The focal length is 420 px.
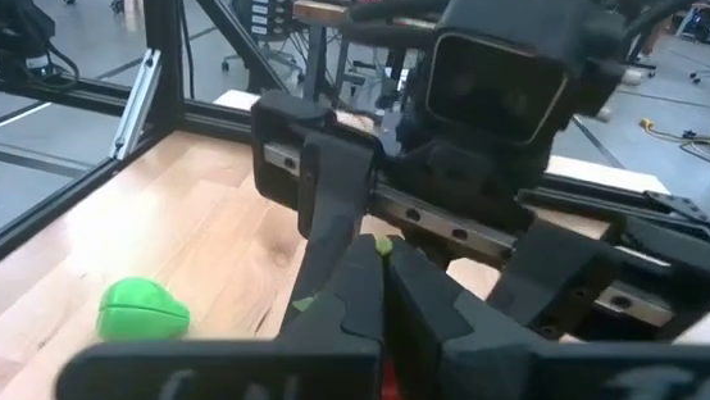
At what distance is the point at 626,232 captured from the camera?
0.15m

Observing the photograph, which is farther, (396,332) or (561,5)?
(561,5)

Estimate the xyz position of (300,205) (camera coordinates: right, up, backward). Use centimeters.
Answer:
(-2.4, -0.2, -17.8)

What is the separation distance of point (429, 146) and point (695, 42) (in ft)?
22.63

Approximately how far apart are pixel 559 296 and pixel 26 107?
300.1 cm

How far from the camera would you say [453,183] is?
170 mm

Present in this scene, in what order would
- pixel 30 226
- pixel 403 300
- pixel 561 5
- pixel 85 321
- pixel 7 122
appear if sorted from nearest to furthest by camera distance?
pixel 403 300 < pixel 561 5 < pixel 85 321 < pixel 30 226 < pixel 7 122

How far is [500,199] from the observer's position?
0.17 m

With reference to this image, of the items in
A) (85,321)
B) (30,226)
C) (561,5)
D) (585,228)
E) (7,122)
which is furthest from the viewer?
(7,122)

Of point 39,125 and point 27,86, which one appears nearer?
point 27,86

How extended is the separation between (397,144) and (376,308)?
125mm

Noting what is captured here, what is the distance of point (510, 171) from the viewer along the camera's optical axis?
16.4 centimetres

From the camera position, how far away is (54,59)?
0.63 meters

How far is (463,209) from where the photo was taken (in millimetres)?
172

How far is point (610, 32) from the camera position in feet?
0.45

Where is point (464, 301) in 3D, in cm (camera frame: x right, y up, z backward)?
(1.8, -1.7, -7.0)

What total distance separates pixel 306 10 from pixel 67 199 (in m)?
1.57

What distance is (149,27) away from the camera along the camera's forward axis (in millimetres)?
509

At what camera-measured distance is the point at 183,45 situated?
54.1 centimetres

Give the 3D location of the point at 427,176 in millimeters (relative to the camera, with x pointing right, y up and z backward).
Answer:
(29, 10, -172)

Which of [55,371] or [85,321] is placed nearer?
[55,371]

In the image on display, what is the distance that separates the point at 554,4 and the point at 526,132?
0.04 metres

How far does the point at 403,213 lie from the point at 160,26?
0.48 meters
